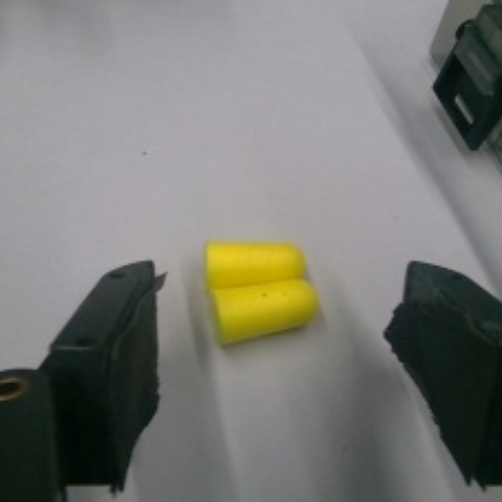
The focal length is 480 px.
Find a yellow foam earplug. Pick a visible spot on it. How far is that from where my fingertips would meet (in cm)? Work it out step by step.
Where the fingertips would meet: pixel (275, 302), depth ≈ 11.2 cm
Yellow foam earplug: pixel (266, 308), depth ≈ 10.6 cm
Forward = object depth − fingertip depth = 10.6 − 11.2 = -0.6 cm
Right of the fingertips ≈ -0.3 cm
Down from the fingertips ≈ 0.1 cm
Distance = √(forward² + right² + down²) = √((-0.6)² + (-0.3)² + 0.1²) = 0.7 cm
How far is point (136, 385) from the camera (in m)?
0.07
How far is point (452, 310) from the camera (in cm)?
7.5
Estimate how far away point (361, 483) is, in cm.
9.7
